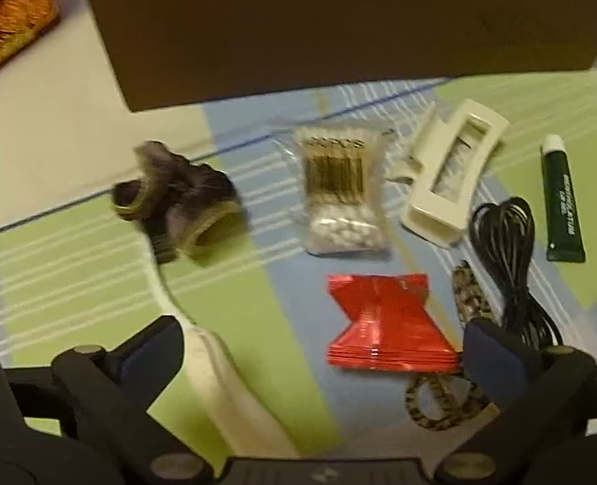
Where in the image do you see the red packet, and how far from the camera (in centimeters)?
(384, 324), 20.1 centimeters

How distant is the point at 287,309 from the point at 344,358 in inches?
2.09

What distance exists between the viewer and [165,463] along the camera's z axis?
0.064 meters

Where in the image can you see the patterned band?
[470, 296]

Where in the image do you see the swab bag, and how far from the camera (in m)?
[340, 193], 0.244 m

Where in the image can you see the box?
(357, 23)

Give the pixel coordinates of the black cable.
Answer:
[511, 257]

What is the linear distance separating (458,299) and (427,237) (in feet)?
0.127

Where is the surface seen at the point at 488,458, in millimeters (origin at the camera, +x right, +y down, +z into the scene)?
(26, 31, 62)

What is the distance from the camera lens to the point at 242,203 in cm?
27.1

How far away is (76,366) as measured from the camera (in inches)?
3.54

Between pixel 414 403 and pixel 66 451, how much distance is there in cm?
18.9

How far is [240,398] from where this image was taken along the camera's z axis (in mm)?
218

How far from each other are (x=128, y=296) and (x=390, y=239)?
14.1cm

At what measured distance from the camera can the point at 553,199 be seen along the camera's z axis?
0.261 metres

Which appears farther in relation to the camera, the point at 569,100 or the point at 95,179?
the point at 569,100

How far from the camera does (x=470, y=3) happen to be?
0.250 metres

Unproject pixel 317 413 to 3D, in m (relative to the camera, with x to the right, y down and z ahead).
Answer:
(0.008, 0.080, 0.223)

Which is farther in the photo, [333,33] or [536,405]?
[333,33]

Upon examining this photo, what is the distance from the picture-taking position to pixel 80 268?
9.96 inches

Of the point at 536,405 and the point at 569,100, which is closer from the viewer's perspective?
the point at 536,405

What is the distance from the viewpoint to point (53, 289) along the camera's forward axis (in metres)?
0.247
